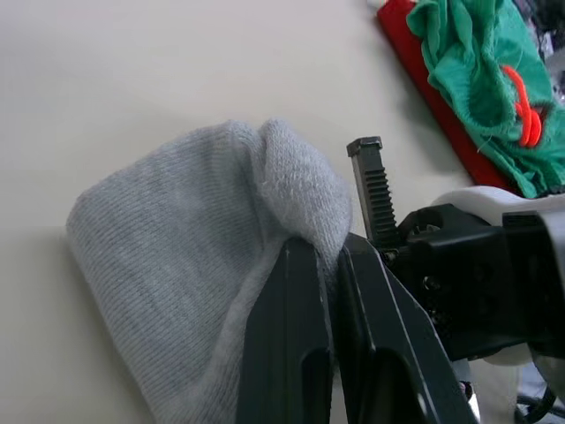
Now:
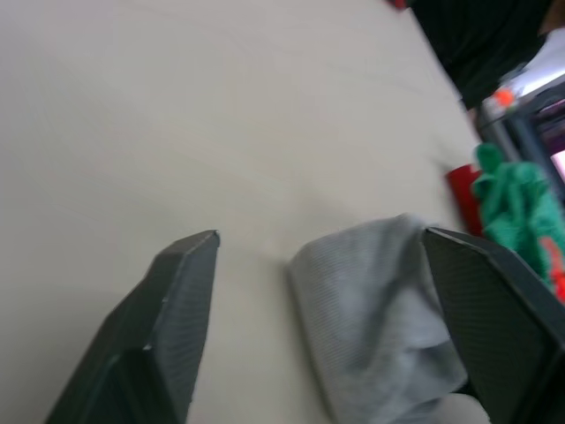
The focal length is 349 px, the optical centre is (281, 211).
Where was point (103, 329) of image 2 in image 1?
on the gripper
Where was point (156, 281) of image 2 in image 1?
on the gripper
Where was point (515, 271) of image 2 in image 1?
on the gripper
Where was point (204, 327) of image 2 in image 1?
on the gripper
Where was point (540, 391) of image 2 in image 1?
on the gripper
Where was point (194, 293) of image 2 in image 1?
on the gripper
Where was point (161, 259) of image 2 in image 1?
on the gripper
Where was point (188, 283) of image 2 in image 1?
on the gripper
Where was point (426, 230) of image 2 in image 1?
on the gripper
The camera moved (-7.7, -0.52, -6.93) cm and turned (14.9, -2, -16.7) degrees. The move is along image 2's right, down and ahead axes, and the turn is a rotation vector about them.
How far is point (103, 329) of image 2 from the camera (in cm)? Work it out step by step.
Same point in image 1: it moves with the camera, so can't triangulate
Depth by eye ≈ 6.2 cm
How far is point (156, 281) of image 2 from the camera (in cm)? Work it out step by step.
Same point in image 1: it moves with the camera, so can't triangulate
Depth by eye ≈ 6.8 cm
